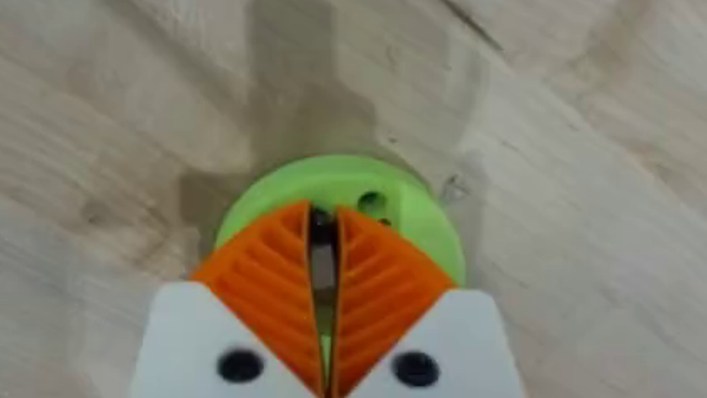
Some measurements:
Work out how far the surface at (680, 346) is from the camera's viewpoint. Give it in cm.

27.7

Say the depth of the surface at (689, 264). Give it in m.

0.258

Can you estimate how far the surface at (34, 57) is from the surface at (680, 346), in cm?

28.0

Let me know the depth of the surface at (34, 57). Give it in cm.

18.3

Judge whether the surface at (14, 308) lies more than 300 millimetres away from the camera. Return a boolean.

False

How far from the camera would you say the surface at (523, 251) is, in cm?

24.2

